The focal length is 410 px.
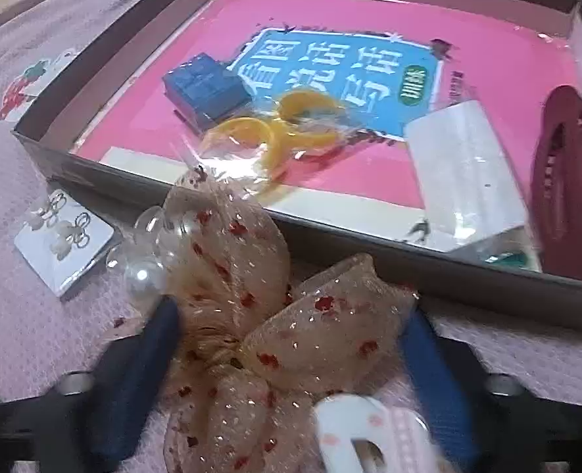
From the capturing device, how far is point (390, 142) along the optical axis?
18.6cm

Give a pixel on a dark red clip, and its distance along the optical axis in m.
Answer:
(565,191), 0.136 m

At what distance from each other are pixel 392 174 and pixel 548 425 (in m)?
0.13

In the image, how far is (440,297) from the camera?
0.14m

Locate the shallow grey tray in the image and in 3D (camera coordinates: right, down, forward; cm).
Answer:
(424, 277), at (4.4, 1.4, 12.9)

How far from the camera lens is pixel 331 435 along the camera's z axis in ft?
0.34

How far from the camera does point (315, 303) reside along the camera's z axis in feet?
0.35

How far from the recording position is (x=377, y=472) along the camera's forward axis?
0.10 metres

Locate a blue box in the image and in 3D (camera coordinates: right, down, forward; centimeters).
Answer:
(203, 86), at (-4.4, -7.5, 19.0)

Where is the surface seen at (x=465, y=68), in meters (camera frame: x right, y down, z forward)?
(0.104, -0.098, 0.208)

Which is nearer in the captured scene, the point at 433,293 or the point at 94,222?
the point at 433,293

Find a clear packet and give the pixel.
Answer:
(470, 172)

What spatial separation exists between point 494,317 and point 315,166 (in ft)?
0.34

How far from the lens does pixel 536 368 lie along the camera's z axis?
122 millimetres

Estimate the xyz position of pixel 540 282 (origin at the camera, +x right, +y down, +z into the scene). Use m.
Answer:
(0.077, 0.016, 0.108)

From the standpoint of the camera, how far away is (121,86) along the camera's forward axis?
24.5 centimetres

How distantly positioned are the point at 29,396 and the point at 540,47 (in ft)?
1.15

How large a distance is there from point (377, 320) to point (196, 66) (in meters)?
0.17

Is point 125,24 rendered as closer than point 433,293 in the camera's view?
No

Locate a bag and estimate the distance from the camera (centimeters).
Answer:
(280,133), 17.7 centimeters

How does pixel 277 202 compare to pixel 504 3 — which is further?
pixel 504 3

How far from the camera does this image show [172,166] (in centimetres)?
19.7
